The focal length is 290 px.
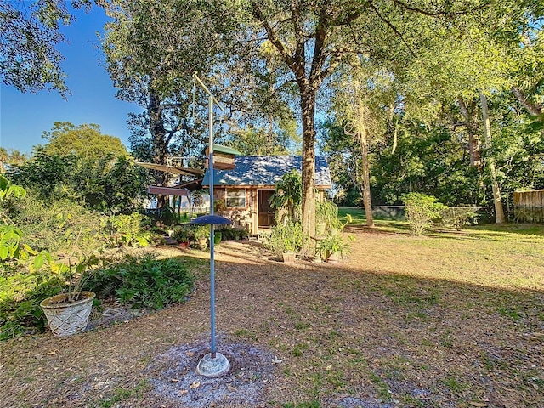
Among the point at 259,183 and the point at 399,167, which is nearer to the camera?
the point at 259,183

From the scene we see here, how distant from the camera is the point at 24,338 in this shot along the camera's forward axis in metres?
3.32

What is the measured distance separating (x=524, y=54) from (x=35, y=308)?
12.3 metres

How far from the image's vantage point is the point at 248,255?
7.98 meters

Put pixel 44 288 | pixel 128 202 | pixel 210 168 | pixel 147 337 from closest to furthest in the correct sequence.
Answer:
pixel 210 168, pixel 147 337, pixel 44 288, pixel 128 202

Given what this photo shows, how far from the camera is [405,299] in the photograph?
441 cm

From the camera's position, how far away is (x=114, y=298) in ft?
14.2

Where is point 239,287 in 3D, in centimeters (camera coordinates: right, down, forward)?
(-57, 145, 511)

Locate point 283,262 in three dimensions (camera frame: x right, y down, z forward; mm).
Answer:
(277, 1404, 7113)

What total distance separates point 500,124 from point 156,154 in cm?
1745

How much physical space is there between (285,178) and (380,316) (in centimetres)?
542

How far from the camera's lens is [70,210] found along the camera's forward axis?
268 inches

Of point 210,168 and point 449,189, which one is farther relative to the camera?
point 449,189

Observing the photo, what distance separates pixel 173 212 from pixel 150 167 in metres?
4.13

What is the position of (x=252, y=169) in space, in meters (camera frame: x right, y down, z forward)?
(-0.83, -1.49, 12.79)

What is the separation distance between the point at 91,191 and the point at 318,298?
7871mm

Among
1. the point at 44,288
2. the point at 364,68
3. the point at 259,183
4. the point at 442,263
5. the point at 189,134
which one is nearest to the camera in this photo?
the point at 44,288

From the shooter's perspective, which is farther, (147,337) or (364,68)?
(364,68)

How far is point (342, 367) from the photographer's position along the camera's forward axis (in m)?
2.63

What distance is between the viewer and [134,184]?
9.89m

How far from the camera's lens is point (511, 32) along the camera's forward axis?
7.29m

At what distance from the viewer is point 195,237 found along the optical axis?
29.4ft

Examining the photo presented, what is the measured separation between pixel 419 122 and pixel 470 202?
20.9 feet
